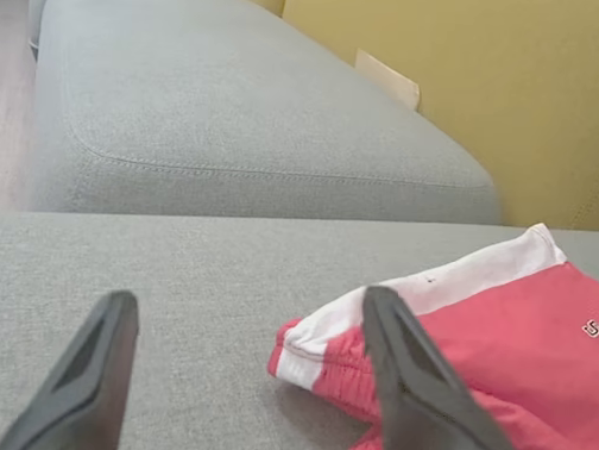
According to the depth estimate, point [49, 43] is 947 millimetres from the camera.
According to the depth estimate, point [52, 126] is 637 millimetres from the camera.
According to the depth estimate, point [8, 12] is 2282 millimetres from the camera.
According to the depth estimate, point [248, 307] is 308 millimetres from the camera.
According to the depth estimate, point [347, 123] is 732 millimetres from the camera.
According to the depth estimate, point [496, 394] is 221 millimetres from the camera.
